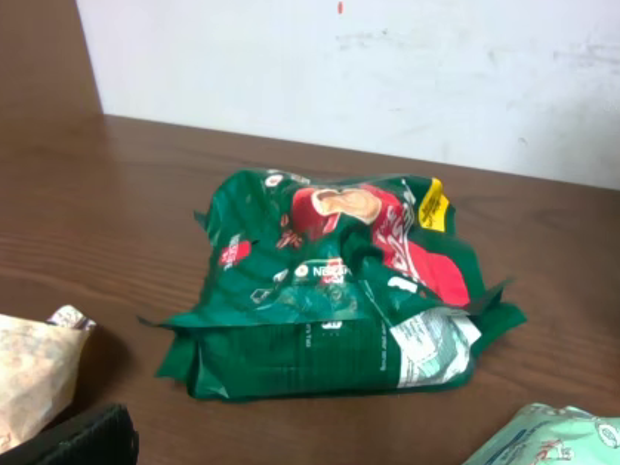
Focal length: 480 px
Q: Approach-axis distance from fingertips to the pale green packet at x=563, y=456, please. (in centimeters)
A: 8.4 centimeters
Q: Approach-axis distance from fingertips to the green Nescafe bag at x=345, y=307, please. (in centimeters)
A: 16.5 centimeters
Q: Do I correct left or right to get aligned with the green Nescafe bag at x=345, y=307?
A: left
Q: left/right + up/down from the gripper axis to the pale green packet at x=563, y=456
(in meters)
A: right by 0.088 meters, then down by 0.101 meters
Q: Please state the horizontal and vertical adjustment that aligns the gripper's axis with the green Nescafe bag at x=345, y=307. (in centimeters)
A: left by 1.2 centimeters, then down by 7.1 centimeters
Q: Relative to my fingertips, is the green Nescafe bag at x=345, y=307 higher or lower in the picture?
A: higher
